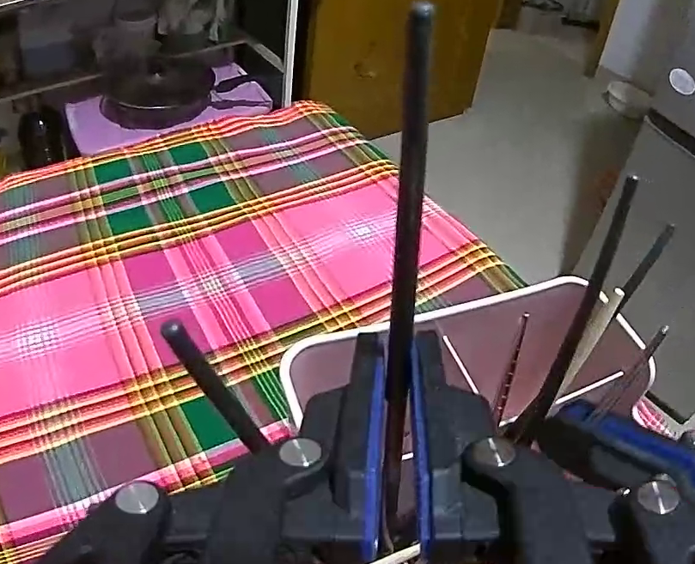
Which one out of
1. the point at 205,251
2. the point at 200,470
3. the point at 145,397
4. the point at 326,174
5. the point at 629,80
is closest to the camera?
the point at 200,470

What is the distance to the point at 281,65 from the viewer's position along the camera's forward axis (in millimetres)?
1356

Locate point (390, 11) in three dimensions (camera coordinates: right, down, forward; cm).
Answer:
(12.4, -83.7, 148.9)

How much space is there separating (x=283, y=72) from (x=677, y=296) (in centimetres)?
115.1

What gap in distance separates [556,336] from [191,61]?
1315mm

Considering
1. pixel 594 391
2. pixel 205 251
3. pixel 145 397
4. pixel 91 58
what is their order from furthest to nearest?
pixel 91 58 > pixel 205 251 > pixel 145 397 > pixel 594 391

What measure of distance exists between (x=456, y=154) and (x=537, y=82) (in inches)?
38.70

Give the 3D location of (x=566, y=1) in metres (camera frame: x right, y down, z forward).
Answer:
(1.573, -2.004, 3.188)

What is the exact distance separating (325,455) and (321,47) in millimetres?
1530

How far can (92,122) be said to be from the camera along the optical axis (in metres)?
1.21

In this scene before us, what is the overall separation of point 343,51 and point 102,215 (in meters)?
1.26

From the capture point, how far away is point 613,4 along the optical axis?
2.33 meters

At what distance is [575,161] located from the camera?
1.92 meters

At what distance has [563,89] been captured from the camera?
2436 mm

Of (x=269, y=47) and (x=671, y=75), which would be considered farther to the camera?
(x=269, y=47)

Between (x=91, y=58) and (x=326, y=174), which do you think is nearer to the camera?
(x=326, y=174)

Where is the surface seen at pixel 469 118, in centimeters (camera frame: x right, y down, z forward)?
(49.9, -66.9, 205.7)

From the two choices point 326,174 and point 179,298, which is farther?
point 326,174

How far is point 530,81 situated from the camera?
243.4cm

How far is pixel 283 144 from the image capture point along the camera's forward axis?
1.756ft

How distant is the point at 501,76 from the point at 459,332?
2543 millimetres

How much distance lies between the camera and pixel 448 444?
8.4 cm

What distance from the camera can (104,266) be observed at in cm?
38.8
